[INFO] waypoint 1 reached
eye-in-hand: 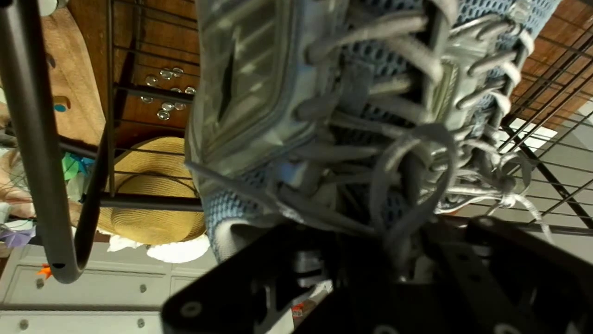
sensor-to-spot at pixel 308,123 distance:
4.2 in.
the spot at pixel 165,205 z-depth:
12.9 in.
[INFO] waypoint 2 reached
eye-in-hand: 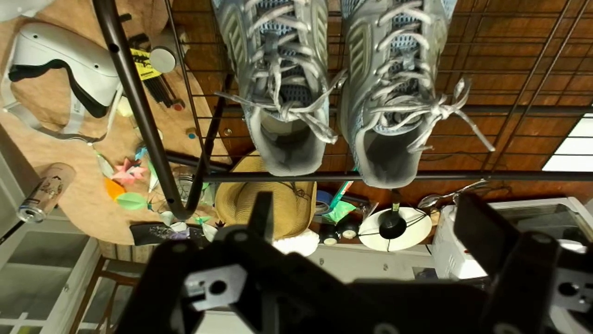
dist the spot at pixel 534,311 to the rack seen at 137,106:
11.3 in.
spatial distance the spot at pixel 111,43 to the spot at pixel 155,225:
34.3 in.
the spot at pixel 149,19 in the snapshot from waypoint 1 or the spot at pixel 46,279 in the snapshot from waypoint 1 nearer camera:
The spot at pixel 149,19 in the snapshot from waypoint 1.
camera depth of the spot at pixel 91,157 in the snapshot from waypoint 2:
32.8 in.
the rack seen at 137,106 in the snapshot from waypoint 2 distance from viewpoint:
11.0 in.
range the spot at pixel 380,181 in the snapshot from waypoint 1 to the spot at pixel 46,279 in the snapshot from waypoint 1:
74.9 in.
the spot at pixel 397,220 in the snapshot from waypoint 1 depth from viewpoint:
4.3 in.
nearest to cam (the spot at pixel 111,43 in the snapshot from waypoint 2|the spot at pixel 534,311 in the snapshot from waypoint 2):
The spot at pixel 534,311 in the snapshot from waypoint 2.
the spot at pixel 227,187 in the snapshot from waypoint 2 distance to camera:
34.1 in.
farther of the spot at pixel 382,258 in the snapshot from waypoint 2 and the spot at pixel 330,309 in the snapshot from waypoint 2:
The spot at pixel 382,258 in the snapshot from waypoint 2.
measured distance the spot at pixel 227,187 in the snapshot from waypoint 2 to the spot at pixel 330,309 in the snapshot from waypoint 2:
32.0 in.
